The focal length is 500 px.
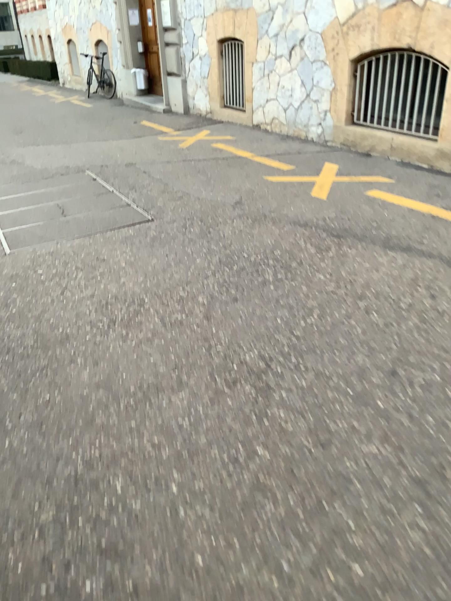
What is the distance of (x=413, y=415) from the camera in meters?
1.86

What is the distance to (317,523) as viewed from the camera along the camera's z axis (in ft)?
4.90

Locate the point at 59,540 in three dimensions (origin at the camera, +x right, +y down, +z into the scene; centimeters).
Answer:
(-51, 75, 152)

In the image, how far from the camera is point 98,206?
4551mm

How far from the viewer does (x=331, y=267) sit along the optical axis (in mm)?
3004

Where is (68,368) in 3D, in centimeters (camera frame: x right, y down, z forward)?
(-73, 35, 232)

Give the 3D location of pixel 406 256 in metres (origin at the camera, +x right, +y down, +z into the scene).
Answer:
(1.13, -0.24, 3.07)

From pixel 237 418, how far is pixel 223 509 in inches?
16.5

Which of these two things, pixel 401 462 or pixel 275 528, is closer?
pixel 275 528

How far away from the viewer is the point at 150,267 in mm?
3236

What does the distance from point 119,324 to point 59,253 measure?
50.1 inches

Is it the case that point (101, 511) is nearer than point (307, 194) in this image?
Yes

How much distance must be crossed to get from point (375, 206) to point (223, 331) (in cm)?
208

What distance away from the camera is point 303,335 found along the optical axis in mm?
2389

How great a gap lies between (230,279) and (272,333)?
0.65 metres

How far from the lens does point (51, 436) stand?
1928mm

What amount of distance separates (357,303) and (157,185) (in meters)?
2.97

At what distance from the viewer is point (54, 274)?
3287 mm

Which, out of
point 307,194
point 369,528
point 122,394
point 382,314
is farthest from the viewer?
point 307,194

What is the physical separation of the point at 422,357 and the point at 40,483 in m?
1.61

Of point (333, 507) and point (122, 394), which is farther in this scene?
point (122, 394)

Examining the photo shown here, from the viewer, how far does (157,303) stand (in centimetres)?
280

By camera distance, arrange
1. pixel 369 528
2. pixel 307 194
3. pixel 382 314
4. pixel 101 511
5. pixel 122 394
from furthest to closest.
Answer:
pixel 307 194 > pixel 382 314 > pixel 122 394 > pixel 101 511 > pixel 369 528
